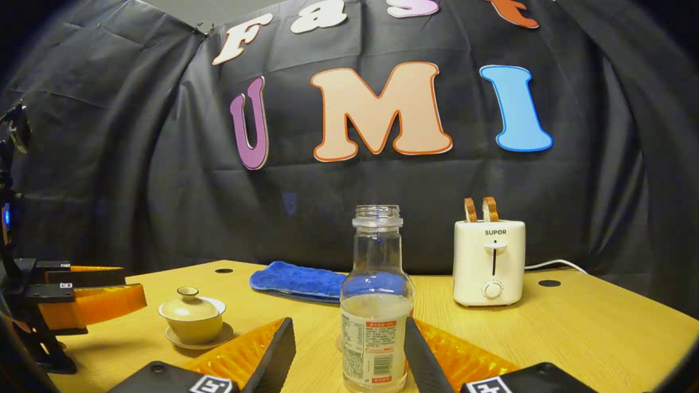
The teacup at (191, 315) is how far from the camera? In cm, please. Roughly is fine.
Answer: About 22 centimetres
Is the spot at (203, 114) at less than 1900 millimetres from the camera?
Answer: Yes
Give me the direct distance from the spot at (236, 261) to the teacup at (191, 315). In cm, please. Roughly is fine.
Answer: About 63 centimetres
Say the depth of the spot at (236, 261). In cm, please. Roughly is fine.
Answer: About 80 centimetres
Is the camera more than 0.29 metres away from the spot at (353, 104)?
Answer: Yes
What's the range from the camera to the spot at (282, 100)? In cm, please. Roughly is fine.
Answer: About 76 centimetres
